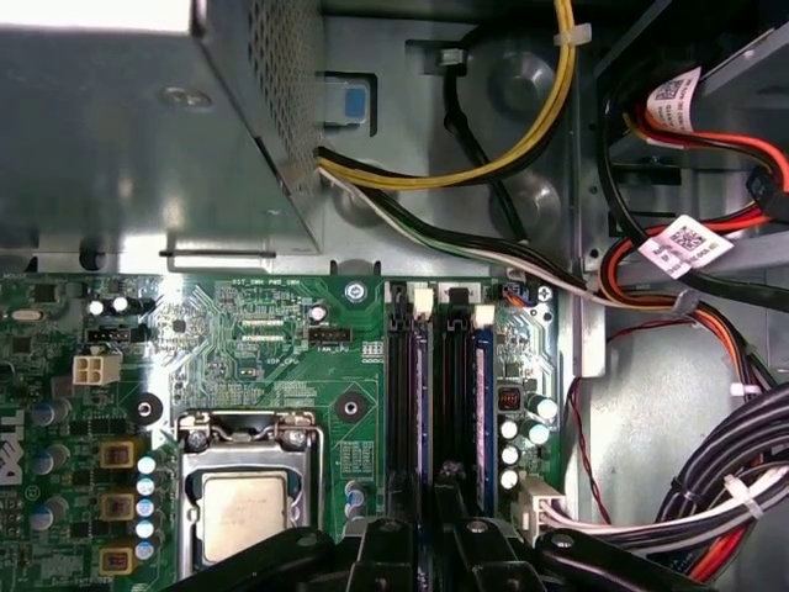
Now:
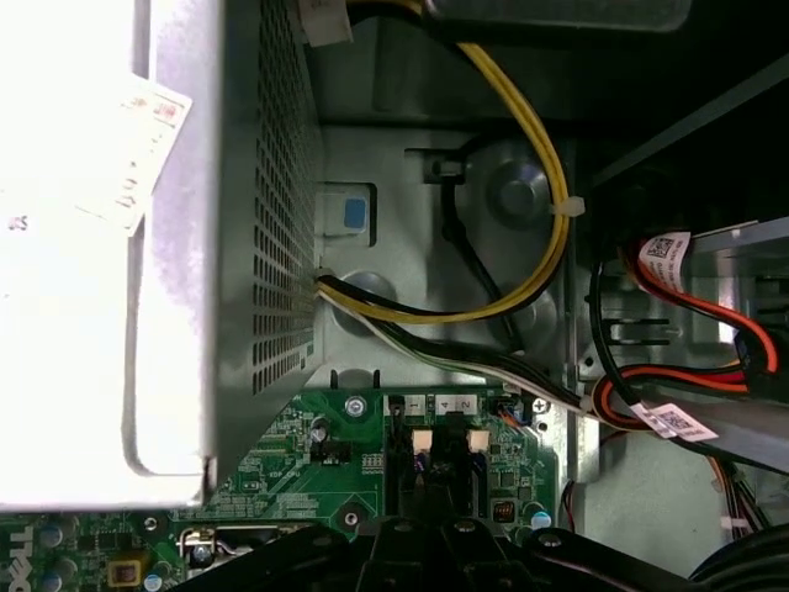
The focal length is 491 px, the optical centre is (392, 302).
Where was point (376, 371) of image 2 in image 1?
[377, 262]
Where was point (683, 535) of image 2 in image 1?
[691, 440]
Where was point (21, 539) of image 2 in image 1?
[12, 423]
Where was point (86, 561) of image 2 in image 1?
[79, 447]
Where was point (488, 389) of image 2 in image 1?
[492, 278]
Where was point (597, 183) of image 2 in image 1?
[599, 72]
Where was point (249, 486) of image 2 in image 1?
[246, 373]
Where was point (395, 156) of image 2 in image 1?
[396, 47]
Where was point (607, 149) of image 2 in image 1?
[611, 41]
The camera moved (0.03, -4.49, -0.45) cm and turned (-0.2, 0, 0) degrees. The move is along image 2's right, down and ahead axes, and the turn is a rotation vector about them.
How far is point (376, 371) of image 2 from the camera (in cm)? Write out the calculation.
In image 1: (377, 262)
Lens distortion: small
With the camera's turn undone = (377, 262) rotated by (0.2, 0, 0) degrees = (377, 260)
Shift in y = 260 - 371 = -111 px
Pixels from centre = 260 - 302 = -42 px
Depth = (focal length × move down - pixels from centre × move ahead) / shift = (491 × (-4.49) - (-42) × (-0.45)) / (-111) = (-2204.59 - 18.9) / (-111) = -2223.49 / (-111) = 20.0 cm
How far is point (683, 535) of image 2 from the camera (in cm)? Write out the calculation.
In image 1: (691, 440)
Lens distortion: small
With the camera's turn undone = (691, 440) rotated by (0.2, 0, 0) degrees = (691, 438)
Shift in y = 438 - 535 = -97 px
Pixels from centre = 438 - 302 = 136 px
Depth = (focal length × move down - pixels from centre × move ahead) / shift = (491 × (-4.49) - 136 × (-0.45)) / (-97) = (-2204.59 - (-61.2)) / (-97) = -2143.39 / (-97) = 22.1 cm
